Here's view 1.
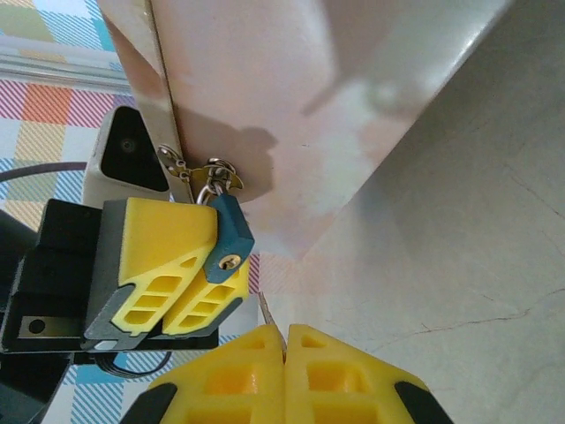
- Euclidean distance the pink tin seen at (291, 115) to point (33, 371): 24.1 centimeters
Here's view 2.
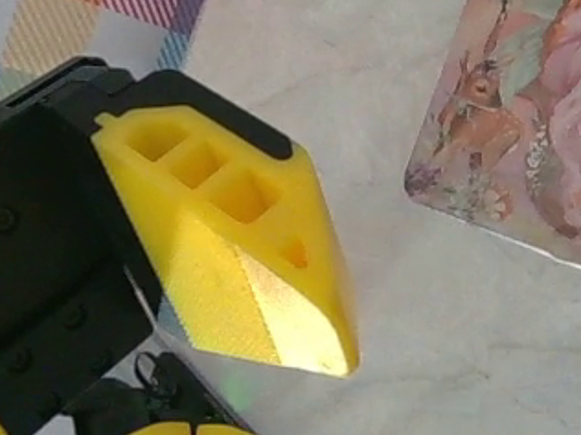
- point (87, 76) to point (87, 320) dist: 5.7 centimeters
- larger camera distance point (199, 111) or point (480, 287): point (480, 287)
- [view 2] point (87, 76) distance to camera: 15.7 centimeters
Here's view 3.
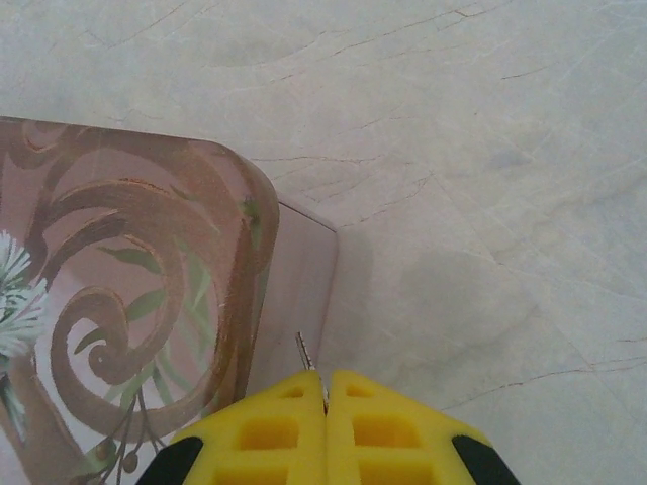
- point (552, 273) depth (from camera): 13.5 centimeters
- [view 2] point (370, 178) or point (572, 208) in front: point (572, 208)
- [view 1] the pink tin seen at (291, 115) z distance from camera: 10.3 centimeters
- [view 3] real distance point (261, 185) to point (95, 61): 17.6 centimeters
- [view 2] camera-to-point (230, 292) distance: 13.1 centimeters
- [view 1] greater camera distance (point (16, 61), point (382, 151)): point (16, 61)
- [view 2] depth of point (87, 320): 16.7 centimeters
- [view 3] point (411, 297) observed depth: 14.7 centimeters
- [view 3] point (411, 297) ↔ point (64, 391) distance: 11.0 centimeters
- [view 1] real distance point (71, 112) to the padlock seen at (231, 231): 80.8 centimeters
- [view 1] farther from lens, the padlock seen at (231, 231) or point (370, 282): point (370, 282)
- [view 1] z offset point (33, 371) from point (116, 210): 8.2 centimeters
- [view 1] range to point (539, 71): 13.2 centimeters
